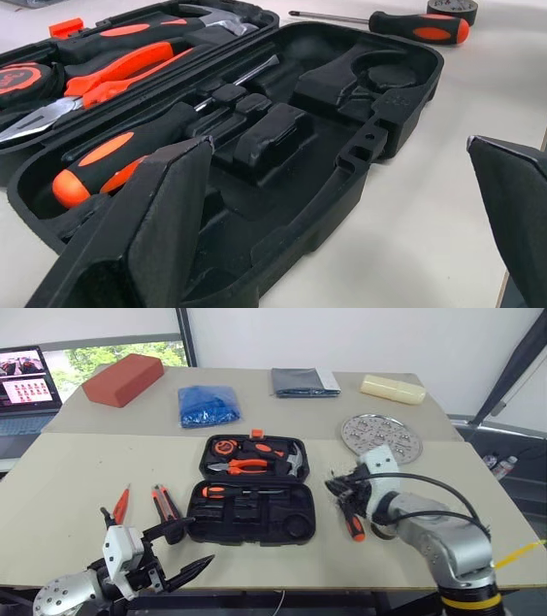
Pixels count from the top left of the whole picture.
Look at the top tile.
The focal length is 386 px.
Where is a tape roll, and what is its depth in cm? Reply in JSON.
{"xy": [453, 6], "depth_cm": 38.9}
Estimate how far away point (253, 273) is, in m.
0.137
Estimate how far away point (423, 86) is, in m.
0.240
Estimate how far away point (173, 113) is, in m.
0.225
